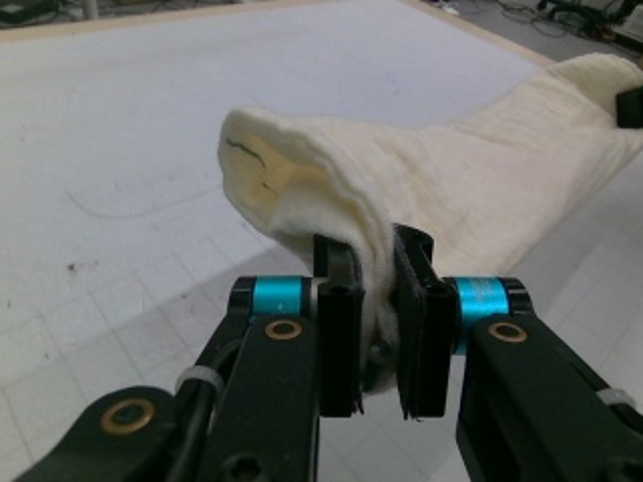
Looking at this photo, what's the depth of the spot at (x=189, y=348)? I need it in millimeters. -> 177
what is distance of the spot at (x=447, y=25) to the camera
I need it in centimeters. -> 52.7
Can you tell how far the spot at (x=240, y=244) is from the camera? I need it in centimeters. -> 22.2
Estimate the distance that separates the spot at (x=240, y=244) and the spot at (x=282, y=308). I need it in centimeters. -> 14.3
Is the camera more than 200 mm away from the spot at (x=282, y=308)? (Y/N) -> N
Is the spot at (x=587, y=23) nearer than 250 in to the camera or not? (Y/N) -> Y
